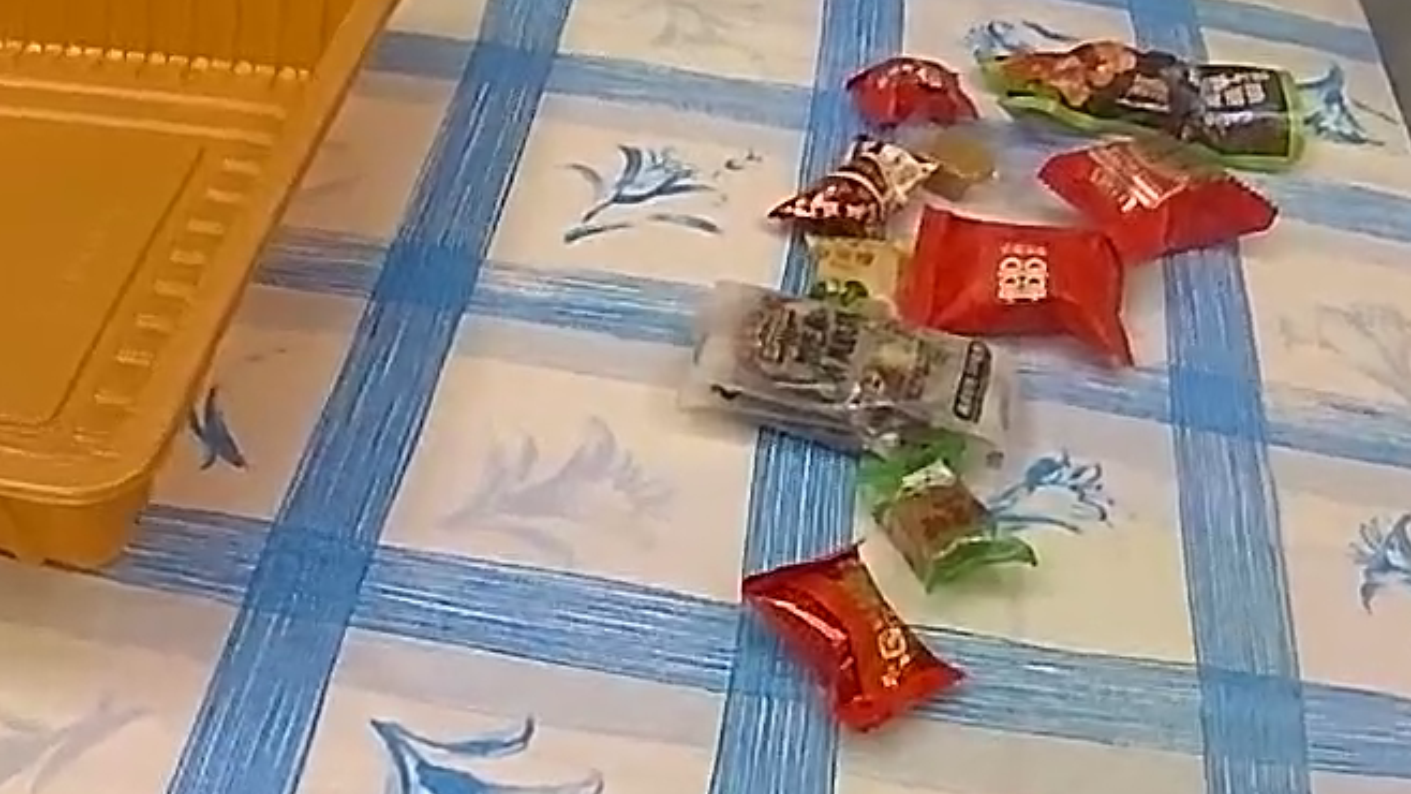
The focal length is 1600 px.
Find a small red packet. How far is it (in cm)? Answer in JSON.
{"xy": [852, 634], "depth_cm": 35.6}
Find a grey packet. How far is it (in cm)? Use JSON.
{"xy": [852, 365], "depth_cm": 40.7}
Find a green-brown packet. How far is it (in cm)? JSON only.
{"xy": [1148, 86], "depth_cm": 50.5}
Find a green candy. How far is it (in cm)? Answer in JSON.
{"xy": [933, 518], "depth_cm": 38.6}
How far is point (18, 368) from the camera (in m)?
0.41
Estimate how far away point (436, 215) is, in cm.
46.6
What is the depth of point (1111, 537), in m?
0.40
